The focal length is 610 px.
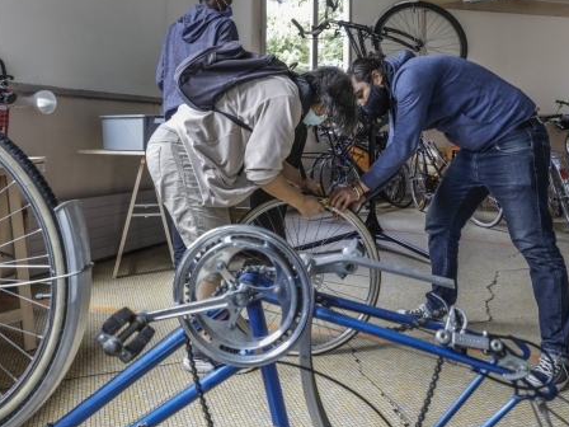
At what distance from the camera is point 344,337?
6.70 feet

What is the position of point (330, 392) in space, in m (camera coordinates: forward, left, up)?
(1.81, -0.14, -0.53)

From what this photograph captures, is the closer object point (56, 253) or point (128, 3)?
point (56, 253)

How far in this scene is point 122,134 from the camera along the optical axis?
3.25 meters

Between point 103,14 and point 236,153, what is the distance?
2230 mm

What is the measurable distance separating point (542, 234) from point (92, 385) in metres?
1.45

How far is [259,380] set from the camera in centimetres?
188

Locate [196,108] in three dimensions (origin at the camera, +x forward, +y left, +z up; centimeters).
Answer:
(162, 24, 28)

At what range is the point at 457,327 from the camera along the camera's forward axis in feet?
3.23

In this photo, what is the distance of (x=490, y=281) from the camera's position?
3.15m

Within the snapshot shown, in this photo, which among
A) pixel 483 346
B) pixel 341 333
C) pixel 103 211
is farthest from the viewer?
pixel 103 211

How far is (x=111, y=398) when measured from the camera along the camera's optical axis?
39.5 inches

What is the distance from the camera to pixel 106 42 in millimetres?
3501

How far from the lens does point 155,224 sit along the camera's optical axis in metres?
4.05

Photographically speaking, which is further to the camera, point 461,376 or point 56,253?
point 461,376

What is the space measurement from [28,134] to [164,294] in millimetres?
1081

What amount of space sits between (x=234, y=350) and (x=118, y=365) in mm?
1188

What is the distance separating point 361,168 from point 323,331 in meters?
3.62

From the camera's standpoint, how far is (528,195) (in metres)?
1.86

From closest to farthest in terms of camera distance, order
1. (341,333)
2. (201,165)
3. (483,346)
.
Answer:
(483,346) → (201,165) → (341,333)

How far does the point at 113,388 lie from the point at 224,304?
0.26 metres

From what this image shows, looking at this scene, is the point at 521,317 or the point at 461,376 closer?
the point at 461,376

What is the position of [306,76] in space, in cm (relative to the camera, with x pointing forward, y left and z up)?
(170, -6, 38)
